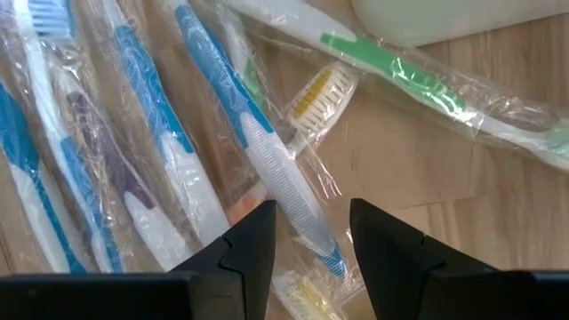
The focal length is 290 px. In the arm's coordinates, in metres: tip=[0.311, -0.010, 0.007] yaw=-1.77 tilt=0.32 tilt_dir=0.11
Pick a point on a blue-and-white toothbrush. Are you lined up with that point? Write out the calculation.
Blue-and-white toothbrush: at (266, 160)
Spot straight below the gripper: (318, 206)
Offset right in the picture ≈ -0.020 m
Offset up in the picture ≈ 0.018 m
Picture right, in the arm's axes = (cos(yaw), sin(yaw)) = (cos(-1.77), sin(-1.77)) = (-0.198, -0.980)
Picture up, in the arm's axes = (-sin(yaw), cos(yaw)) = (0.980, -0.198)
Move = offset right * picture right + offset up * picture up = -0.020 * (-0.198, -0.980) + 0.018 * (0.980, -0.198) = (0.022, 0.016) m
Target = tip + move = (0.311, -0.010) + (0.022, 0.016) = (0.333, 0.006) m
Length of the move = sqrt(0.022^2 + 0.016^2) = 0.027 m
Lined up (within 0.02 m)? 0.027 >= 0.02, so no
